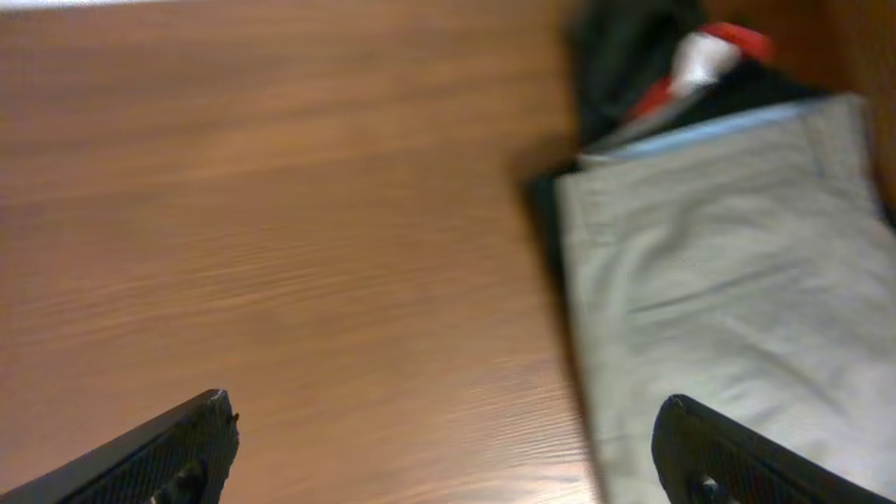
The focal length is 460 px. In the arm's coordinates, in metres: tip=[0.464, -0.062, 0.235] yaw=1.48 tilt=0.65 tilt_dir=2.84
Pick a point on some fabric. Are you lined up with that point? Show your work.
Fabric: at (730, 244)
Going straight down, the gripper lands at: (393, 364)
Offset right in the picture ≈ 0.248 m
Offset up in the picture ≈ 0.090 m
Picture right, in the arm's axes = (cos(yaw), sin(yaw)) = (cos(1.48), sin(1.48)) = (0.091, 0.996)
Picture up, in the arm's axes = (-sin(yaw), cos(yaw)) = (-0.996, 0.091)
Move = offset right * picture right + offset up * picture up = 0.248 * (0.091, 0.996) + 0.090 * (-0.996, 0.091) = (-0.067, 0.255) m
Target = tip + move = (0.464, -0.062) + (-0.067, 0.255) = (0.397, 0.193) m
Distance to move = sqrt((-0.067)^2 + 0.255^2) = 0.264 m
Lined up (within 0.02 m)? 0.264 >= 0.02, so no
